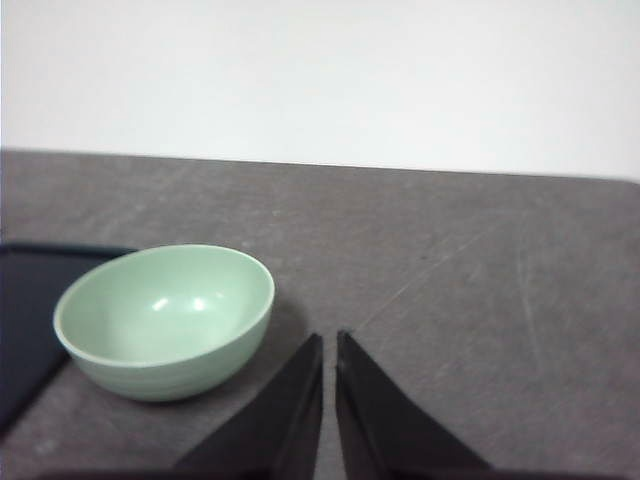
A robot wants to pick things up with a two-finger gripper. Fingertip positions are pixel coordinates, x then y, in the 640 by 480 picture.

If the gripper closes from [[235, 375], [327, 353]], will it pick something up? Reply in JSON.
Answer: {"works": false, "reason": "finger_hits_object"}

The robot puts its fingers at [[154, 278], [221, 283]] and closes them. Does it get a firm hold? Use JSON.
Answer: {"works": false, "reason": "finger_hits_object"}

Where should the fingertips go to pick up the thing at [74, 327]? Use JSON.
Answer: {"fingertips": [[26, 361], [129, 340]]}

